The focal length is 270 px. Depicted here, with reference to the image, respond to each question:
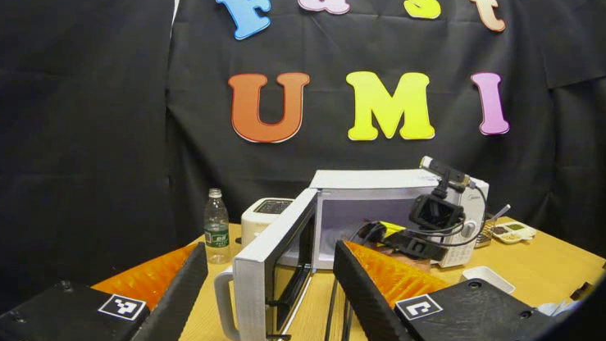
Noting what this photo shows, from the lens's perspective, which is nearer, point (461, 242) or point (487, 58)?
point (461, 242)

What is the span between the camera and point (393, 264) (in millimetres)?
126

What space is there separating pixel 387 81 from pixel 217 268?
2.930 feet

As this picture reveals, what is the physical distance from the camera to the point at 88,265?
600mm

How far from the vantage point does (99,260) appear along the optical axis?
64.6cm

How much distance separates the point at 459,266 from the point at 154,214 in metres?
1.003

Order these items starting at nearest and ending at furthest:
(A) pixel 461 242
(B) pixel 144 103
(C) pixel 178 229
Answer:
1. (A) pixel 461 242
2. (B) pixel 144 103
3. (C) pixel 178 229

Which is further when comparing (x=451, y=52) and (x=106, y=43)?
(x=451, y=52)

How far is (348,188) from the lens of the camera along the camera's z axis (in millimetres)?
515

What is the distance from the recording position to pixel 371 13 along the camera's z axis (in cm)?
88.1

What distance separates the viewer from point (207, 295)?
431 mm

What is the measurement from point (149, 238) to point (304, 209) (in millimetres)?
770

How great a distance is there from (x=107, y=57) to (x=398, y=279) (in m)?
0.966

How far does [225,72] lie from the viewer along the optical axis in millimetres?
918

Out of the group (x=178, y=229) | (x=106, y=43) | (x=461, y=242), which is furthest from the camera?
(x=178, y=229)

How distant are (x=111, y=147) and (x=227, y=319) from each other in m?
0.738

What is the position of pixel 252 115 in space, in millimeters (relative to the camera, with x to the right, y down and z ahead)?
(-183, -226, 931)

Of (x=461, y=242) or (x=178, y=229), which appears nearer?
(x=461, y=242)

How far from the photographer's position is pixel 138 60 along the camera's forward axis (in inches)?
28.69

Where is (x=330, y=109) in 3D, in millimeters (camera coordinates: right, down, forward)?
(102, -250, 929)

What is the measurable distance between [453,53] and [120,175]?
137.5 cm

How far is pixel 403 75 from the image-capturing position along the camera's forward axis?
898mm

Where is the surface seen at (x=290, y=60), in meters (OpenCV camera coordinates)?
(-0.041, -0.474, 0.916)
